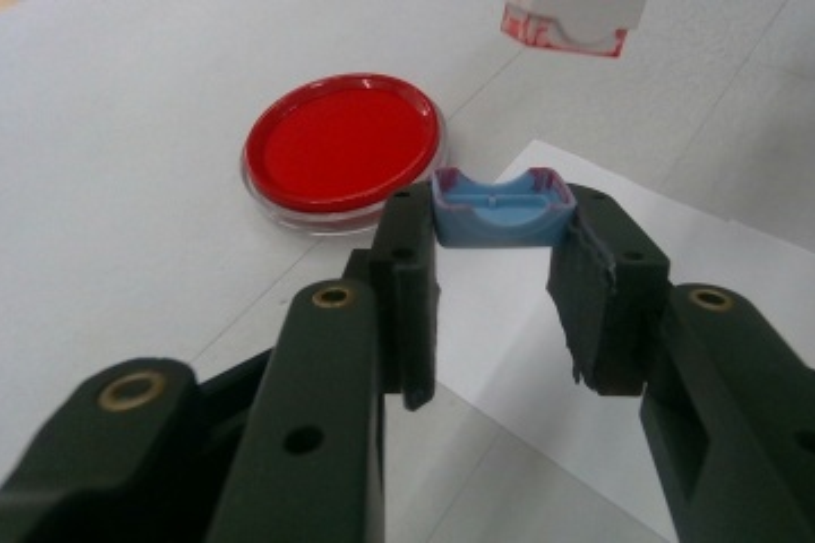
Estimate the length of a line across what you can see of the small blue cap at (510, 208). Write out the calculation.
Actual size ≈ 2.3 cm
Edges: (435, 208), (573, 208)
Apparent size = 573 - 435 = 138 px
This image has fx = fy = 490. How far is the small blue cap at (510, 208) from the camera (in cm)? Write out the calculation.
Depth = focal length * actual size / apparent size = 490 * 2.3 / 138 = 8.2 cm
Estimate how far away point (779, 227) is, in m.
0.170
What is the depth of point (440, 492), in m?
0.129
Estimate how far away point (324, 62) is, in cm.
24.5
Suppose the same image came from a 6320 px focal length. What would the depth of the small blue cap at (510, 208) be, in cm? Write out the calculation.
Depth = focal length * actual size / apparent size = 6320 * 2.3 / 138 = 105.3 cm
